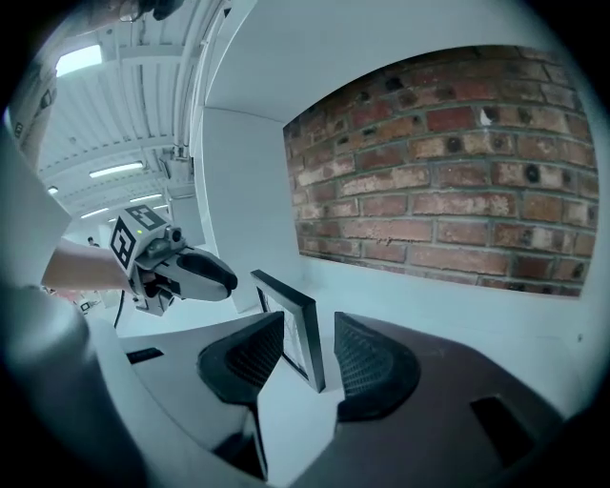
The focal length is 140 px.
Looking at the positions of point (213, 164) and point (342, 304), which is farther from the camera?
point (342, 304)

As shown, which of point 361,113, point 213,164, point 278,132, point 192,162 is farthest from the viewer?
point 192,162

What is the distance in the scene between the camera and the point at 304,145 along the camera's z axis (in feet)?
1.450

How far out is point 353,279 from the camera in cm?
34.3

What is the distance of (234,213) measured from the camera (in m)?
0.308

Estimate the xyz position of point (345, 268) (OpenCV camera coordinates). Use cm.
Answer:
(9.9, 6.5, 35.3)

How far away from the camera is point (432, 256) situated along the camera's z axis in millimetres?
266

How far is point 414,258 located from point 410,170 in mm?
205

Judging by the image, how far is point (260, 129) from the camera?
0.323m

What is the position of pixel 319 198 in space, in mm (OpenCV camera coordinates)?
(44, -145, 460)

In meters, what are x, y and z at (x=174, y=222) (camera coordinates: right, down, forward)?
(-2.080, -0.319, 1.795)

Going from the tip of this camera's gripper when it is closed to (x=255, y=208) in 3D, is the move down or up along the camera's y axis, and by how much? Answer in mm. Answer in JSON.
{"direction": "up", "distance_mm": 140}

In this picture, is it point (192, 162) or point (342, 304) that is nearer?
point (342, 304)

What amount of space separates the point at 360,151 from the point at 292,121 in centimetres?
32.2

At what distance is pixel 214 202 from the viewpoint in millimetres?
274

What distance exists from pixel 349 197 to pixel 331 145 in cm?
16.9

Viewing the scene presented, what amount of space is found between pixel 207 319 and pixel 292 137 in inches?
25.96

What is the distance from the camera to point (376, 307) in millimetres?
309

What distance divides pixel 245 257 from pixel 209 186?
0.601ft

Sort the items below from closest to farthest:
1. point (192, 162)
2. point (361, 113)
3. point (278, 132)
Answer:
1. point (361, 113)
2. point (278, 132)
3. point (192, 162)

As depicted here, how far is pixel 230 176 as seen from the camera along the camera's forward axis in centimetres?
29.0

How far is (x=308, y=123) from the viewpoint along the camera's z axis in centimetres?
40.4

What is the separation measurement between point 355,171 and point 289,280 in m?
0.371

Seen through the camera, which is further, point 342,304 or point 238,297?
point 342,304

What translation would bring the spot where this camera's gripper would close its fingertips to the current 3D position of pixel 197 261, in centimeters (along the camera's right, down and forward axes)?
(-16.6, -2.3, 9.0)

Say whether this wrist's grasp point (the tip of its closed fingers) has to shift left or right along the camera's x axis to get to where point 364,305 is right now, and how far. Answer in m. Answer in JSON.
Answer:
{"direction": "right", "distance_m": 0.153}

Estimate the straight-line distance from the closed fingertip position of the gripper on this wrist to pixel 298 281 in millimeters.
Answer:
368
